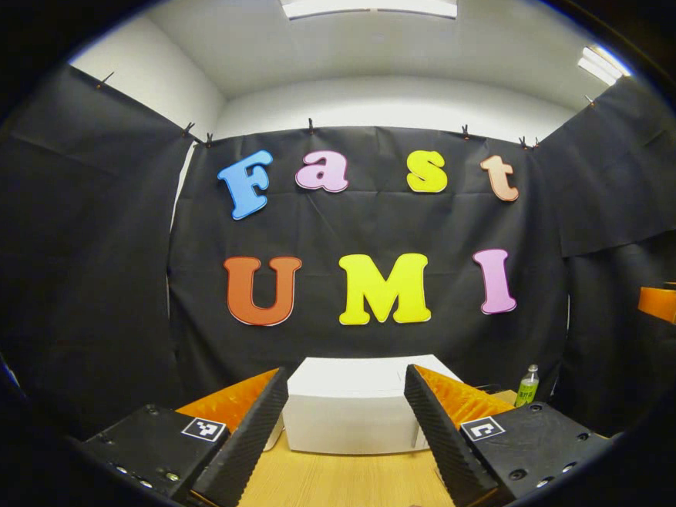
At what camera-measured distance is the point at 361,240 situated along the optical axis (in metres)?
0.911

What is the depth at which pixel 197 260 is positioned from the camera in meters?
0.875

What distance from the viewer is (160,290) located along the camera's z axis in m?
0.787

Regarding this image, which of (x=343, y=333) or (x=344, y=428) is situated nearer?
(x=344, y=428)

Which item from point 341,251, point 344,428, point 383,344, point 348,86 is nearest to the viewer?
point 344,428

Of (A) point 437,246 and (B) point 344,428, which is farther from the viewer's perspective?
(A) point 437,246

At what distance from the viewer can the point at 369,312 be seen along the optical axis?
2.737 feet

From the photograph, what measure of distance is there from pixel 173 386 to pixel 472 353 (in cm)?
120.6

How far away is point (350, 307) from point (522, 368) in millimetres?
790

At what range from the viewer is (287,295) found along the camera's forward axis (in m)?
0.858

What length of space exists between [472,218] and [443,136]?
0.497 metres

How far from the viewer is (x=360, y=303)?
33.28 inches

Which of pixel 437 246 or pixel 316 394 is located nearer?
pixel 316 394

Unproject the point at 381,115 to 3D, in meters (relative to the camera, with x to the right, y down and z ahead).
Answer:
(0.238, -0.919, 1.213)

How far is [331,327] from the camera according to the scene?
0.826m

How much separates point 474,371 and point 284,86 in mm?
2463

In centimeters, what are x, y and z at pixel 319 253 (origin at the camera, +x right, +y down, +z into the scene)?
(-6.8, -0.2, 90.5)

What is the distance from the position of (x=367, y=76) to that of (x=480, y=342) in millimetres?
2074

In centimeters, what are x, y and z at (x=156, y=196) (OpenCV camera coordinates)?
(-75.1, -27.7, 79.3)

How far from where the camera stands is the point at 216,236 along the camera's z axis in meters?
0.912

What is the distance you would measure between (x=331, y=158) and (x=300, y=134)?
0.232m

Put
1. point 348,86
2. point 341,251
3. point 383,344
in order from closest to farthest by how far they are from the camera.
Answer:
point 383,344
point 341,251
point 348,86

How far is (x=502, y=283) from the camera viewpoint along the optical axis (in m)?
0.787
